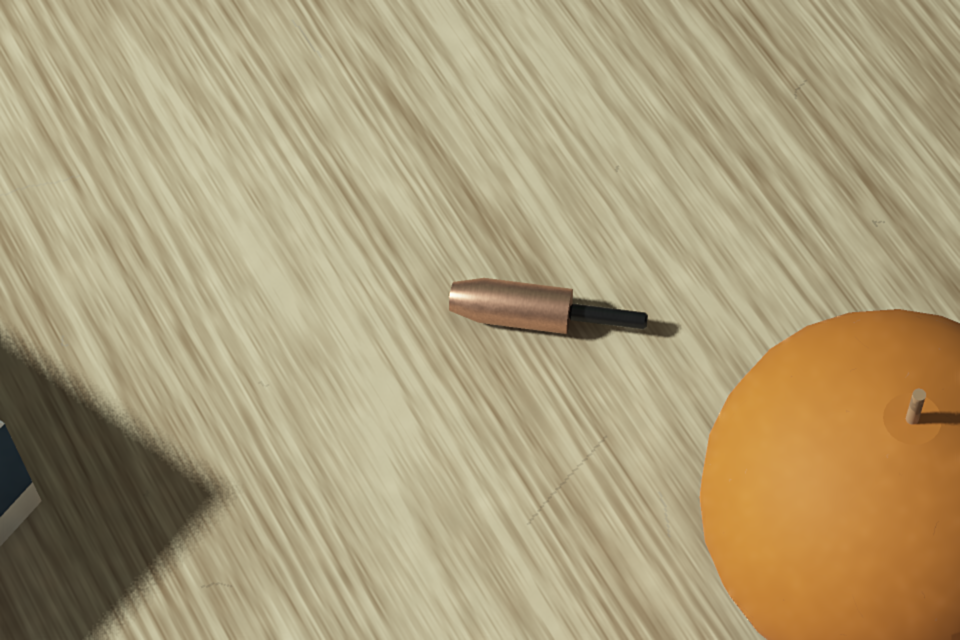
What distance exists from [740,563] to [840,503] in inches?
1.09

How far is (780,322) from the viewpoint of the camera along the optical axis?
0.535 meters

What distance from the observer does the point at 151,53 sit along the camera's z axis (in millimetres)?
577

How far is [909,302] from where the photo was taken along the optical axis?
1.758 feet

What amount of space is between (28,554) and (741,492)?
16.4 cm

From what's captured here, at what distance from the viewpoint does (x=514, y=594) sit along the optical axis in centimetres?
50.4

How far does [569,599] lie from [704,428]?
5.2cm

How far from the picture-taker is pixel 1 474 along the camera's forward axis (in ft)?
1.623

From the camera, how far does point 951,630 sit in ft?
1.454

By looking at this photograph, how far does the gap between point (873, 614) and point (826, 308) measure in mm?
111

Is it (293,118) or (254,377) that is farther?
(293,118)

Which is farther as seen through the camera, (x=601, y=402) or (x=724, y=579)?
(x=601, y=402)

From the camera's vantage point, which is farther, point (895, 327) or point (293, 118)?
point (293, 118)

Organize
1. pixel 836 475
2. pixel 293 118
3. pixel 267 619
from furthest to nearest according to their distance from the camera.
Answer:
pixel 293 118
pixel 267 619
pixel 836 475

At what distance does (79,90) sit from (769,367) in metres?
0.203

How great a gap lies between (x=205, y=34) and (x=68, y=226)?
6.3 centimetres

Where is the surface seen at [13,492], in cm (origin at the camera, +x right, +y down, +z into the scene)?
(-10.2, 3.8, 50.4)

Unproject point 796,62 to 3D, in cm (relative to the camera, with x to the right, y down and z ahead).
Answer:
(7.8, -6.4, 57.0)

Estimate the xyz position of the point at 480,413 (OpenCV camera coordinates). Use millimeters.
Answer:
(0, 21, 526)

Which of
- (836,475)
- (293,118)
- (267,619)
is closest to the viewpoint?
(836,475)

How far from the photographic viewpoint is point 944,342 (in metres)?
0.455

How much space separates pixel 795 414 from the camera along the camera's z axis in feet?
1.475

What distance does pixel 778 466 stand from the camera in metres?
0.447
